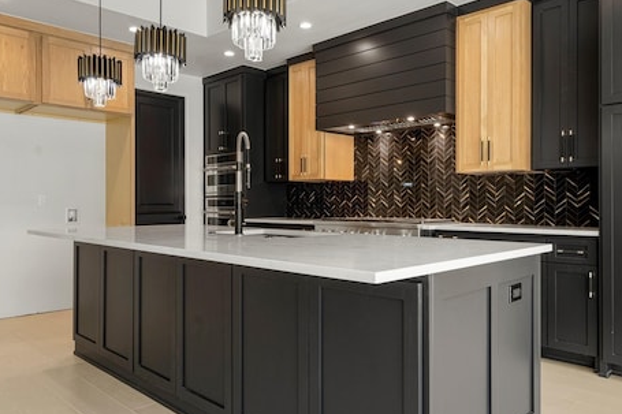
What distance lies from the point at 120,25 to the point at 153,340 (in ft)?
10.00

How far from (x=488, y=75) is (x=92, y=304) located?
335 cm

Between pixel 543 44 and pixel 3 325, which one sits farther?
pixel 3 325

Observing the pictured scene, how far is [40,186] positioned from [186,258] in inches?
137

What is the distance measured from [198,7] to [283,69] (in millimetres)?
1319

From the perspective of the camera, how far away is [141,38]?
2.91 metres

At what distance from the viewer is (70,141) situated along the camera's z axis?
546cm

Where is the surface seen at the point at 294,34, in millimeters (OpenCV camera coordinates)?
(-151, -1642, 4823)

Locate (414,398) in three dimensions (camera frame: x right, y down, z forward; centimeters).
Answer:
(33, 60, 159)

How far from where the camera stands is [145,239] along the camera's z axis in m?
2.78

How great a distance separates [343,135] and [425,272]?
4049mm

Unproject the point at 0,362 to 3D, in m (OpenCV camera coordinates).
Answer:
(-2.13, 1.07, 3.64)

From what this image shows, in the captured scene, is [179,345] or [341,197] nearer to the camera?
[179,345]

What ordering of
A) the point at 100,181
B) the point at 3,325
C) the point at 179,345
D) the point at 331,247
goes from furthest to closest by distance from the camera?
1. the point at 100,181
2. the point at 3,325
3. the point at 179,345
4. the point at 331,247

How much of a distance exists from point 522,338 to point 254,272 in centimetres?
114

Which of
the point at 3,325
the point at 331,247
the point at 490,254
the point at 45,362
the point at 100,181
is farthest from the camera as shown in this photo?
the point at 100,181

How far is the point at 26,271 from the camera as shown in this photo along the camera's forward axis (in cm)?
523

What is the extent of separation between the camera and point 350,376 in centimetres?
179

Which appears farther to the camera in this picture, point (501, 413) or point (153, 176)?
point (153, 176)

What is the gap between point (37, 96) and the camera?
4652 mm

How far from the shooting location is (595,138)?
337 cm

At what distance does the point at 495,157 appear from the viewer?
386 cm

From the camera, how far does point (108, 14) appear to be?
4.33 meters
